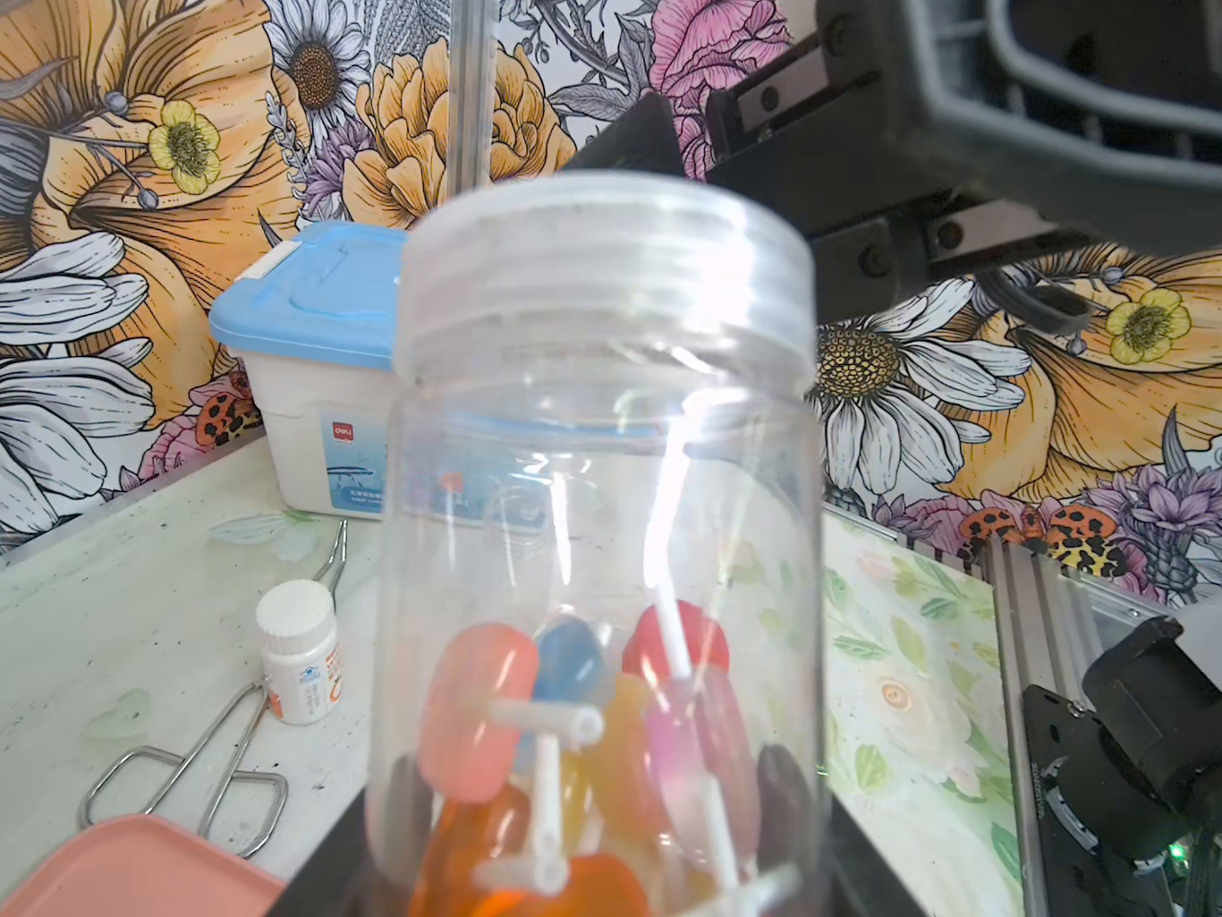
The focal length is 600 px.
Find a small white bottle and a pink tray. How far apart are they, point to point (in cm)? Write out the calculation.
Small white bottle: pixel (296, 607), depth ≈ 36.1 cm
Pink tray: pixel (135, 909), depth ≈ 30.0 cm
Difference in the image plane ≈ 13.5 cm
Depth difference = 36.1 − 30.0 = 6.1 cm
Total distance = √(difference in the image plane² + depth difference²) = √(13.5² + 6.1²) = 14.8 cm
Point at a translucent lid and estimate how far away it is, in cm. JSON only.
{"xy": [600, 242], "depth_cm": 5.7}
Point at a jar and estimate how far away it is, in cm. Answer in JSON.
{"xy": [600, 802], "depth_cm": 5.3}
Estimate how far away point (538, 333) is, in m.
0.06
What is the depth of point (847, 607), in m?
0.55
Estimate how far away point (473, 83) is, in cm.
72.5
